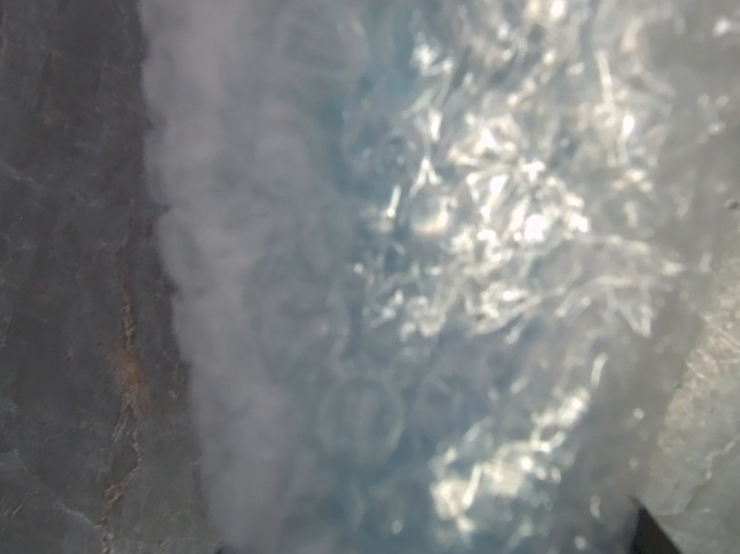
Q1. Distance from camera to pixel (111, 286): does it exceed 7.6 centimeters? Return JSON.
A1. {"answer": true}

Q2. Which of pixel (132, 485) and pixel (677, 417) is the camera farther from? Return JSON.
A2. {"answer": "pixel (132, 485)"}

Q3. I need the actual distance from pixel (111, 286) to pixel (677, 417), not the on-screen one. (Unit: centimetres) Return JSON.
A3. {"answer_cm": 16.2}

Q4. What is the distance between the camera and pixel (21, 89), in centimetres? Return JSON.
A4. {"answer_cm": 14.7}

